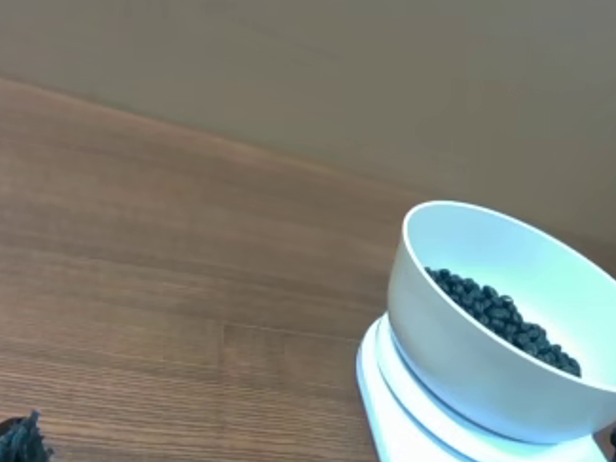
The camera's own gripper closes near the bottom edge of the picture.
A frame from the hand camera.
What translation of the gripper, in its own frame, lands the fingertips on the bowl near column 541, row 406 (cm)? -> 9.1 cm right, 12.3 cm down, 15.2 cm forward
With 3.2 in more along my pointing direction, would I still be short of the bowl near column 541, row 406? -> yes
